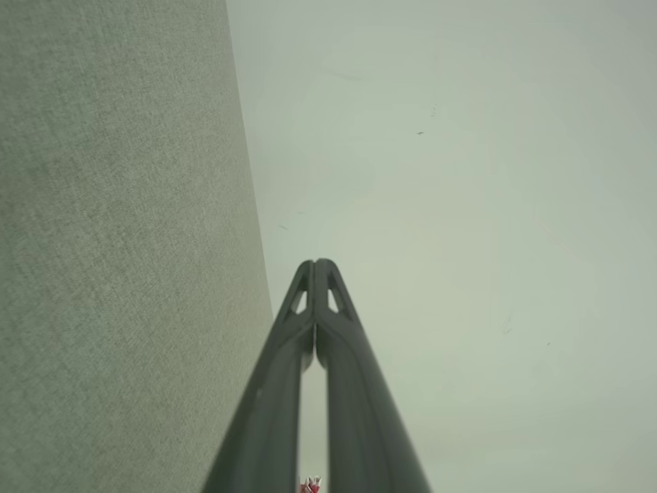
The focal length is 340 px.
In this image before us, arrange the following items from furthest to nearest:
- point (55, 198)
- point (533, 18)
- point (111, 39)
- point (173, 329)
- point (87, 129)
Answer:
point (533, 18) → point (173, 329) → point (111, 39) → point (87, 129) → point (55, 198)

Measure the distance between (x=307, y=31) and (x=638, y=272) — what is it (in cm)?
68.9

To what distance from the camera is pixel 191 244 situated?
0.295m

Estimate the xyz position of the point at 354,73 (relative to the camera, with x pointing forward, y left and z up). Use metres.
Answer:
(0.522, -0.040, 0.268)

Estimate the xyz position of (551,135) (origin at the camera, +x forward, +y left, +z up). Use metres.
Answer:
(0.513, -0.337, 0.168)

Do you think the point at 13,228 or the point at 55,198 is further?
the point at 55,198

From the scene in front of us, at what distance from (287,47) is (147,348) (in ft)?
1.553

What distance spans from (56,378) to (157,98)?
20.3cm

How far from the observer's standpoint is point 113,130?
0.192 meters

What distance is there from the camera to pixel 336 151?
569 mm

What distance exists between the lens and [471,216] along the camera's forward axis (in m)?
0.574

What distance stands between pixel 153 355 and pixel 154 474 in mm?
89

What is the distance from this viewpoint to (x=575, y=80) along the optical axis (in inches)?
18.94

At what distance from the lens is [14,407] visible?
126 mm

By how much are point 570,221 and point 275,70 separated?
540 millimetres

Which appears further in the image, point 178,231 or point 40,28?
point 178,231

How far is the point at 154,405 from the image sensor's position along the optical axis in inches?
8.86

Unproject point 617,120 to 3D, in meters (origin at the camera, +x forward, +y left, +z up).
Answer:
(0.497, -0.427, 0.186)

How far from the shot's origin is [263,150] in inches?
22.43

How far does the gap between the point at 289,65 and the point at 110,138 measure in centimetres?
39.6

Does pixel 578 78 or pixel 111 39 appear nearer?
pixel 111 39

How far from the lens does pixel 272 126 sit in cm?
55.3

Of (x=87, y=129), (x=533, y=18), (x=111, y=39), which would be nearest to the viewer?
(x=87, y=129)
